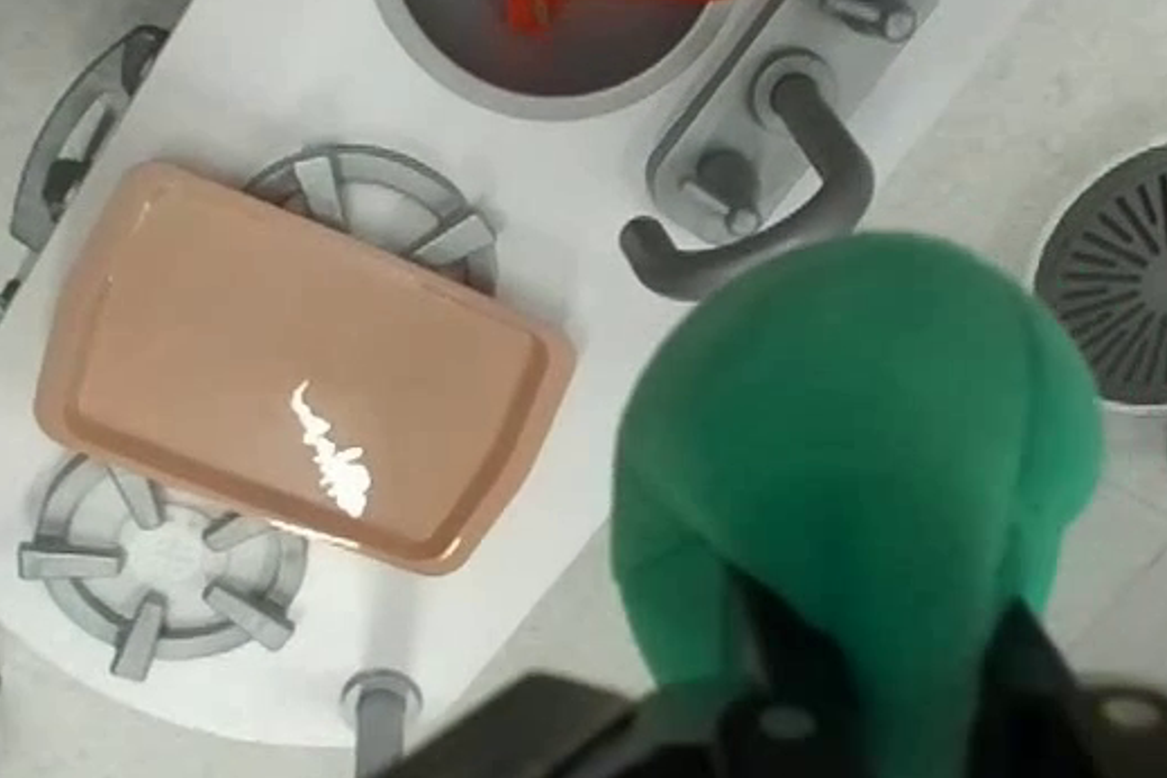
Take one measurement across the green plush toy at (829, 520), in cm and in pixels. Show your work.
Actual span ≈ 4.4 cm
Opposite edges: (614, 454), (1052, 589)
Apparent span = √((1052 - 614)² + (589 - 454)²) = 458 px
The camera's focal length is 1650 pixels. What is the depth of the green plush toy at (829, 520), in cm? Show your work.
Distance from the camera = focal length · actual span / apparent span = 1650 · 4.4 / 458 = 15.9 cm
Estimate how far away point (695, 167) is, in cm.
71.9
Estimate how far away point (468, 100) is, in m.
0.712
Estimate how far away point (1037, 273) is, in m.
1.250
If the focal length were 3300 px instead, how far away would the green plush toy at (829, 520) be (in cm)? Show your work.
Distance from the camera = focal length · actual span / apparent span = 3300 · 4.4 / 458 = 31.7 cm
